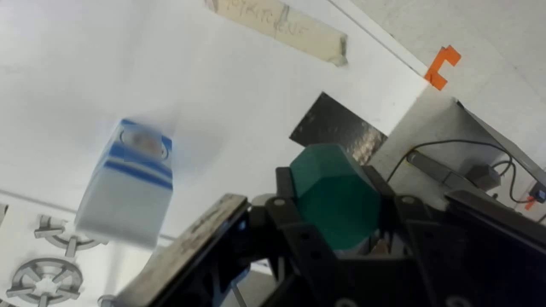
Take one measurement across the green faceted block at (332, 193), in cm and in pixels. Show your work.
True size ~ 5.4 cm
Endpoints: (298, 156), (372, 235)
Size in pixels = sqrt((372 - 298)**2 + (235 - 156)**2) = 108 px
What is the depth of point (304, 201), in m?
0.14
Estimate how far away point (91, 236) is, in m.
0.15
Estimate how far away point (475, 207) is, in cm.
11.8
